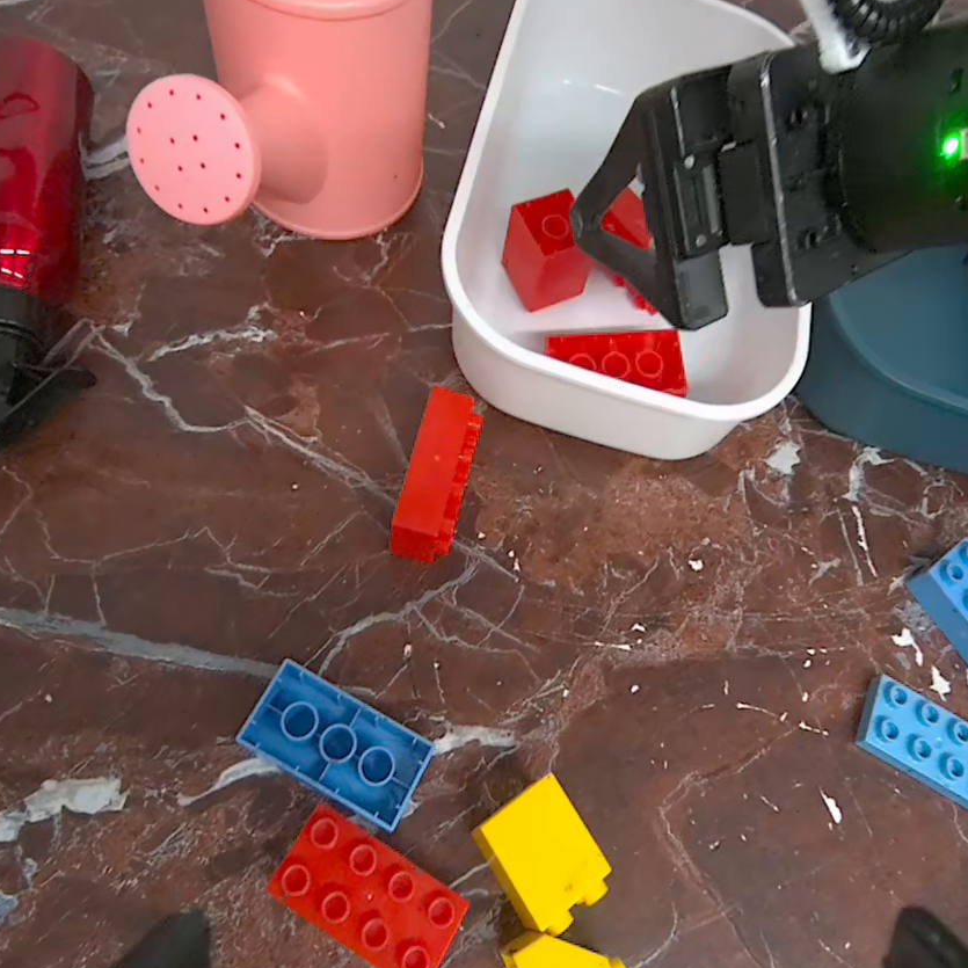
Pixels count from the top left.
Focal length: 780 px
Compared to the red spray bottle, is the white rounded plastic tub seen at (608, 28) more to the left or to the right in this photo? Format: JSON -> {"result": "right"}
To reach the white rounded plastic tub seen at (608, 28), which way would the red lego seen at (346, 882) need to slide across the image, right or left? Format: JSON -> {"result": "right"}
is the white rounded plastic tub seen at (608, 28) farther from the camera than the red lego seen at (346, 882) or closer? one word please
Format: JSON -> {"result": "farther"}
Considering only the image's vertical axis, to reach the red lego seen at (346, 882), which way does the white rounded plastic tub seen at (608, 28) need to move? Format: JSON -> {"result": "down"}
